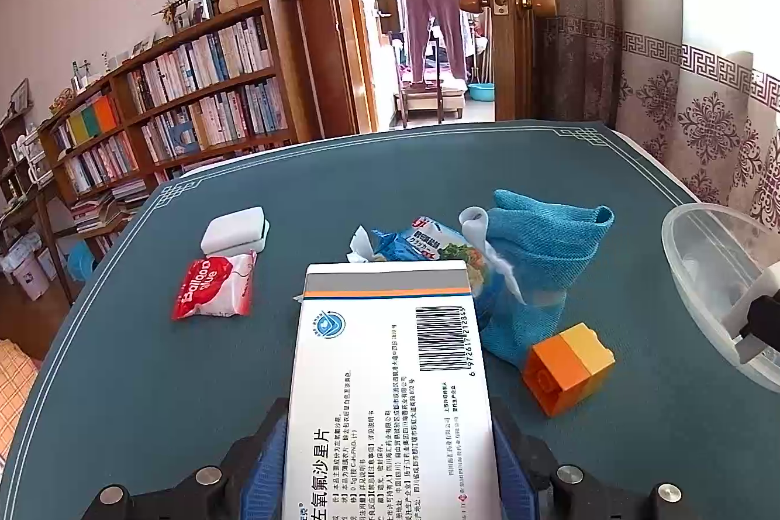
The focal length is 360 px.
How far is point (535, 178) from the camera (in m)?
0.360
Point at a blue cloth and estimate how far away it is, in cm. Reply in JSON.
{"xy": [542, 261], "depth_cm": 15.0}
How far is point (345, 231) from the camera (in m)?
0.325
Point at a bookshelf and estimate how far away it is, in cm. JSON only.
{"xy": [185, 103], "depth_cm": 109.4}
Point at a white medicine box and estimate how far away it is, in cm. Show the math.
Position in the image: (390, 396)
Edge pixels: (288, 406), (489, 401)
Span in the image = sqrt((489 - 288)^2 + (406 - 401)^2) = 201 px
Real span ≈ 6.2 cm
Distance from the camera = focal length * real span / span in the image = 360 * 6.2 / 201 = 11.1 cm
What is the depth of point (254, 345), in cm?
24.4
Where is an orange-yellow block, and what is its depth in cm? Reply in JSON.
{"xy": [568, 367], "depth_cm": 16.7}
